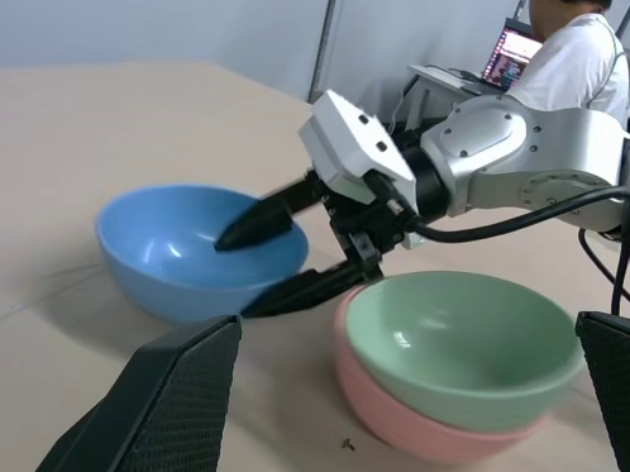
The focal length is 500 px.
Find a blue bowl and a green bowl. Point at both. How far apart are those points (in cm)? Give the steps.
Blue bowl: at (157, 233), depth ≈ 35.7 cm
Green bowl: at (475, 351), depth ≈ 33.1 cm
Difference across the image ≈ 23.7 cm
Depth difference = 35.7 - 33.1 = 2.6 cm
Distance = sqrt(difference across the image^2 + depth difference^2) = sqrt(23.7^2 + 2.6^2) = 23.8 cm
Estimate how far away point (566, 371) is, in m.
0.25
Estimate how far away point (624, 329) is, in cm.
8.3
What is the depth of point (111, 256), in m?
0.28
